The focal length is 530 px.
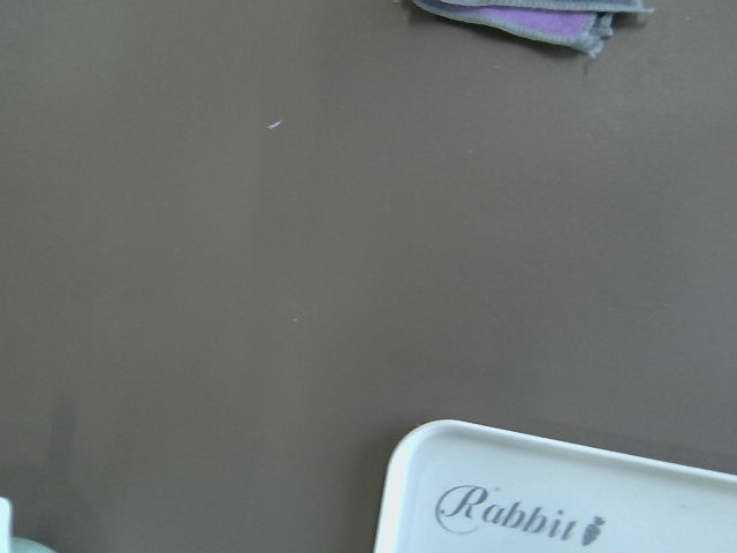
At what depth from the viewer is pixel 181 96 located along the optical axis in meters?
0.357

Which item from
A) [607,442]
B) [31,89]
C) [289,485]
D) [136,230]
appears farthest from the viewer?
[31,89]

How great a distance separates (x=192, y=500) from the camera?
1.090 feet

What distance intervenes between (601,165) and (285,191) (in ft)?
0.616

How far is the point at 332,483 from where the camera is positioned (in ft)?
1.037

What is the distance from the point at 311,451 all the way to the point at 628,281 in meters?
0.206

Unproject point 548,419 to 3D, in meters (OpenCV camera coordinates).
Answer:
(0.099, 0.080, 0.295)

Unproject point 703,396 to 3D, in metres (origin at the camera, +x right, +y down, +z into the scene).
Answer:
(0.176, 0.064, 0.280)

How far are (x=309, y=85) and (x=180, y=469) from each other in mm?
256

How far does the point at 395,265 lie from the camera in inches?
12.54

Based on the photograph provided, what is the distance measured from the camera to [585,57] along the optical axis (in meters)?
0.306

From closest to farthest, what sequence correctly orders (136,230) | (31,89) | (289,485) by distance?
(289,485) < (136,230) < (31,89)

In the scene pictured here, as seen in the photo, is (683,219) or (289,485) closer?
(683,219)

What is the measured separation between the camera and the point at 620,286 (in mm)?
293

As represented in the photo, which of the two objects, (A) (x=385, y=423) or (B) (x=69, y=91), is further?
(B) (x=69, y=91)

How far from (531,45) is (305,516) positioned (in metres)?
0.309

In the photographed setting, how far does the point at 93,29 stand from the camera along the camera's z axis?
1.232 ft

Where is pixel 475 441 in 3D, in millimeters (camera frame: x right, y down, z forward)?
(59, 94, 299)

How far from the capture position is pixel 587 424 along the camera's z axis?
29.0 centimetres

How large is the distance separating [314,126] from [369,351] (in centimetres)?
14.5

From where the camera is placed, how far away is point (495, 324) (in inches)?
11.99

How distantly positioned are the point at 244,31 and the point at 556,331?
273 millimetres

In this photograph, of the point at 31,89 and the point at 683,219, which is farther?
the point at 31,89
